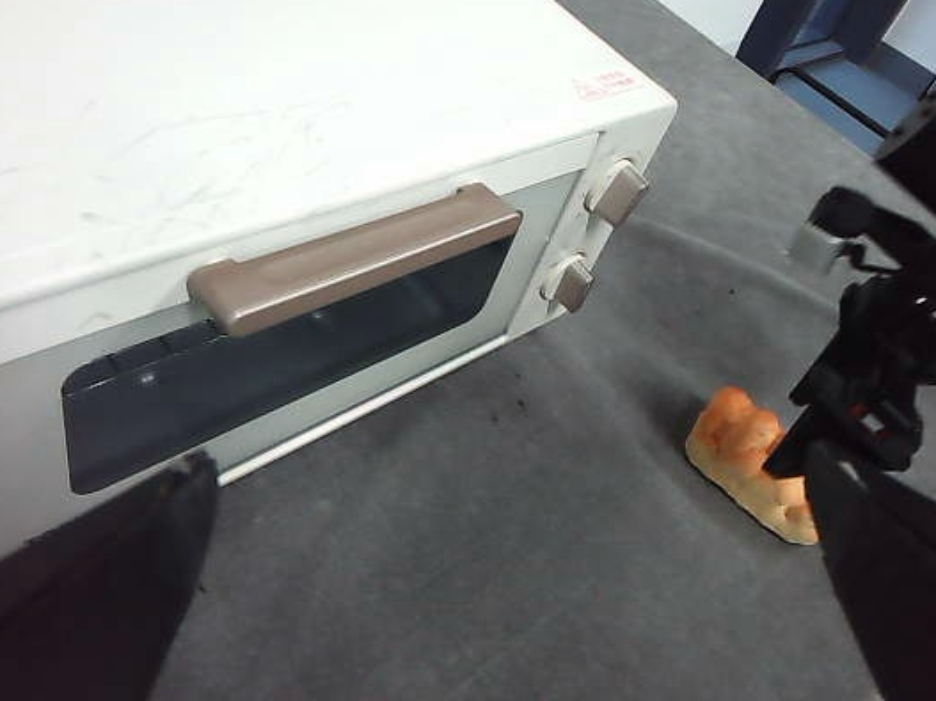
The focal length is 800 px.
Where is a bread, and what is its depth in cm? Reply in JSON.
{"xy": [736, 433], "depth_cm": 51.3}
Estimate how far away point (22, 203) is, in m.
0.252
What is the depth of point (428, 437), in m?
0.486
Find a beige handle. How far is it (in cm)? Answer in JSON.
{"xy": [254, 293], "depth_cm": 27.3}
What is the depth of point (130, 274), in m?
0.256
